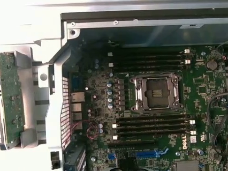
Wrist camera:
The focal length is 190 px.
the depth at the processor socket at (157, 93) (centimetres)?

35.9cm

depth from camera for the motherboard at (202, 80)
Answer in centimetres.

36.4cm

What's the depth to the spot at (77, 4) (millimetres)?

388mm

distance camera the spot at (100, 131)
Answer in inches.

13.7in

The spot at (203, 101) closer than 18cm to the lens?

No

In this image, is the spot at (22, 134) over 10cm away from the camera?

Yes

